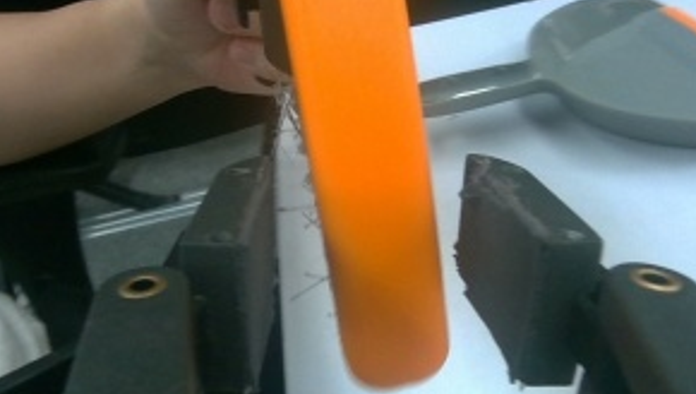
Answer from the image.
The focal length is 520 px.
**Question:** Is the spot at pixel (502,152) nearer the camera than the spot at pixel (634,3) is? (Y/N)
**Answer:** Y

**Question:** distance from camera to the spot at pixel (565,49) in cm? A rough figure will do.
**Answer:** approximately 40cm

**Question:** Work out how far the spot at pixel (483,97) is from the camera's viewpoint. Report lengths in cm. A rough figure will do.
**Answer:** approximately 34cm

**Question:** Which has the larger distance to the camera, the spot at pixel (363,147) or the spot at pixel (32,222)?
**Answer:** the spot at pixel (32,222)

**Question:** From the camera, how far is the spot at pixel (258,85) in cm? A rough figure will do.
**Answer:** approximately 25cm

